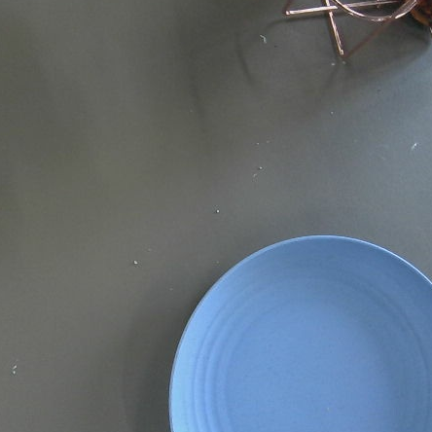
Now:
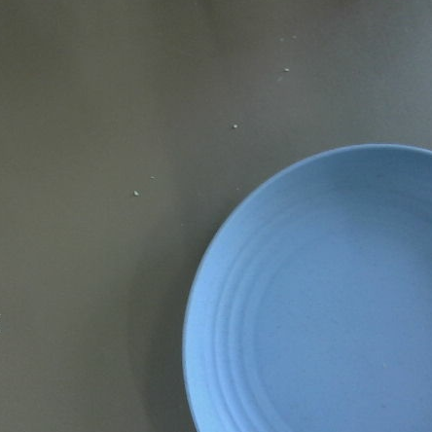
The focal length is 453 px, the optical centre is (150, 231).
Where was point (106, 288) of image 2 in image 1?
[107, 339]
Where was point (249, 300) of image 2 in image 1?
[223, 353]
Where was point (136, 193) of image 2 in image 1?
[135, 262]
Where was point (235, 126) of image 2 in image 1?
[218, 211]
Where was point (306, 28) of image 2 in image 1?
[277, 135]
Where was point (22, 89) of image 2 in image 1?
[48, 171]
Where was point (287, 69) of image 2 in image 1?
[261, 167]
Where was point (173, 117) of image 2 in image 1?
[169, 200]
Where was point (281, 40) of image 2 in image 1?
[257, 143]
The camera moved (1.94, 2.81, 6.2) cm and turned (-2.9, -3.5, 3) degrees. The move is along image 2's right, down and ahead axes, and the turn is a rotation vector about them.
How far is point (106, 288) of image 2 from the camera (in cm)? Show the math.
In image 1: (107, 339)
Lens distortion: small
Without the rotation = (107, 339) rotated by (2.9, 3.5, -3) degrees = (140, 316)
Parallax in x = 140 - 106 = 34 px
Pixels from centre = 140 - 150 = -10 px
Depth = (focal length · move right - pixels from centre · move ahead) / parallax = (453 · 1.94 - (-10) · 6.2) / 34 = (878.82 - (-62)) / 34 = 940.82 / 34 = 27.7 cm
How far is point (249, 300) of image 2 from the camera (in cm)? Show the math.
In image 1: (223, 353)
Lens distortion: small
Without the rotation = (223, 353) rotated by (2.9, 3.5, -3) degrees = (256, 325)
Parallax in y = 325 - 300 = 25 px
Pixels from centre = 325 - 231 = 94 px
Depth = (focal length · move down - pixels from centre · move ahead) / parallax = (453 · 2.81 - 94 · 6.2) / 25 = (1272.93 - 582.8) / 25 = 690.13 / 25 = 27.6 cm
